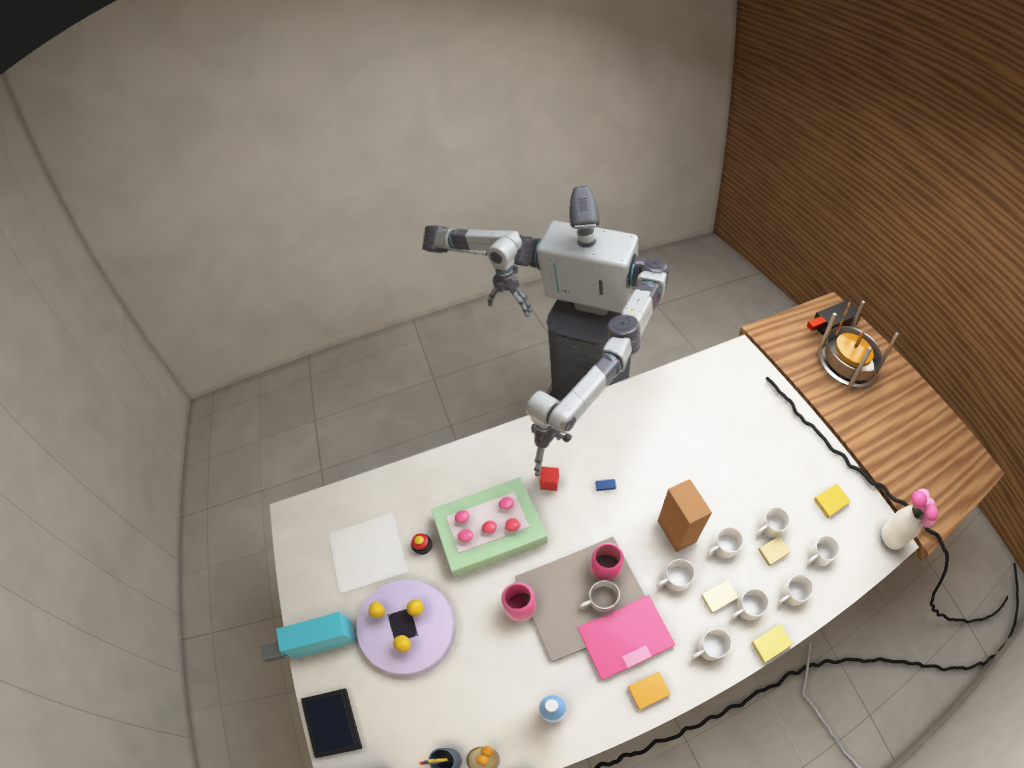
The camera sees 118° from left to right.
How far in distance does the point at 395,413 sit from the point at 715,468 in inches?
75.19

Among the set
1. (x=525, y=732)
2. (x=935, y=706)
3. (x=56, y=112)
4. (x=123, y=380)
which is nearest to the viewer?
(x=525, y=732)

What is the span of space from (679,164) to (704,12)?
117.6 cm

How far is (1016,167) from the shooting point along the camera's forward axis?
4.180 ft

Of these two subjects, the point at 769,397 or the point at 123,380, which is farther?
the point at 123,380

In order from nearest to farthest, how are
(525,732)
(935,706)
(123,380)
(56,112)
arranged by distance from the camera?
(525,732)
(935,706)
(56,112)
(123,380)

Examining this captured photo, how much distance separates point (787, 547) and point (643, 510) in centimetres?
52.0

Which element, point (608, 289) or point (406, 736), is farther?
point (608, 289)

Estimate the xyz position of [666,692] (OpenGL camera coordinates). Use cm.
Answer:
(43.5, -86.9, -117.4)

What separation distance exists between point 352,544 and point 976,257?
3.142m

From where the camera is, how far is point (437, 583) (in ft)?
4.904

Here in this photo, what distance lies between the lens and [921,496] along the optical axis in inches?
44.97

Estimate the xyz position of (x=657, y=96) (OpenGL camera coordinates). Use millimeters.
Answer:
(977, 1931, -2869)

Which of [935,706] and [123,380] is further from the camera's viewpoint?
[123,380]

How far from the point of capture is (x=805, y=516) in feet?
4.875

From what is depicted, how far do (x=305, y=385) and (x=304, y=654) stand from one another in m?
2.154

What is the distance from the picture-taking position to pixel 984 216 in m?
1.558

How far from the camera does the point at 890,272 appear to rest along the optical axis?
7.568 ft

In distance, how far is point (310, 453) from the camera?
278.6cm

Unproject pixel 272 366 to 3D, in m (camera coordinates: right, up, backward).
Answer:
(-1.725, 0.126, -3.309)

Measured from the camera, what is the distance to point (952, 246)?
1.818 m

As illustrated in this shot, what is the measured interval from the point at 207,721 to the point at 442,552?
168.2 cm

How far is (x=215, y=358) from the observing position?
3.066 meters
